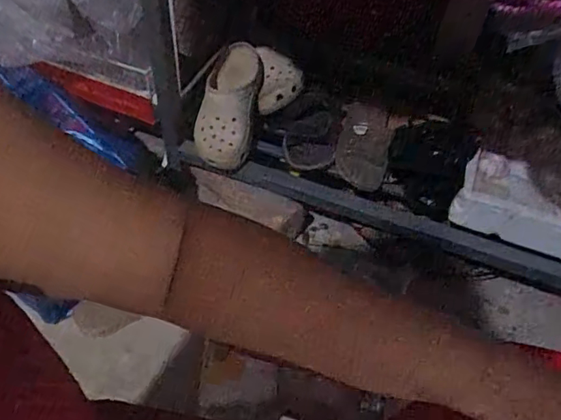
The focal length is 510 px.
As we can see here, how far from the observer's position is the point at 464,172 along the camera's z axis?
806mm

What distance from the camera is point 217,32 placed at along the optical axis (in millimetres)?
960

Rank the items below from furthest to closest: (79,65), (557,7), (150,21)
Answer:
(79,65)
(150,21)
(557,7)

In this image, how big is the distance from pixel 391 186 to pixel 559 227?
271 millimetres

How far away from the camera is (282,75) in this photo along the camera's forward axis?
3.229 feet

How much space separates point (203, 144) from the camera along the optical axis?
92.0cm

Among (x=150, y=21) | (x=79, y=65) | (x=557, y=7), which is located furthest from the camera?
(x=79, y=65)

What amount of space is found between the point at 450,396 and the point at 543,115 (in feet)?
2.328

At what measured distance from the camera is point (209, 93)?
36.01 inches

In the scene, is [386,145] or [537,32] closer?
[537,32]

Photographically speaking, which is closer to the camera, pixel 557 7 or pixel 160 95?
pixel 557 7

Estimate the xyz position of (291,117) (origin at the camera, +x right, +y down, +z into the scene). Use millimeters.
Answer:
(20, -173, 956)

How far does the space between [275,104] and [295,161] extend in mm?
113

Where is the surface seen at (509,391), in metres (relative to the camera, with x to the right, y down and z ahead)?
(0.103, 0.082, 0.229)

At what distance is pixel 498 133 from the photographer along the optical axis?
2.867 feet

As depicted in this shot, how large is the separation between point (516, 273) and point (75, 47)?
2.832ft

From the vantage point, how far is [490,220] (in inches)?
32.50

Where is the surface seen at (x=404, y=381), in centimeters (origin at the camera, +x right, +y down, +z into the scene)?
(6.4, 8.9, 26.4)

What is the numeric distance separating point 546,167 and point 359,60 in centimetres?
37.8

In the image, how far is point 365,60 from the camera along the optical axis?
0.870 metres

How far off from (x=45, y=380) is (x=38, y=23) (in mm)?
864

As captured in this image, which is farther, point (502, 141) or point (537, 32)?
point (502, 141)

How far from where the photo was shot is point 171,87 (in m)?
0.934
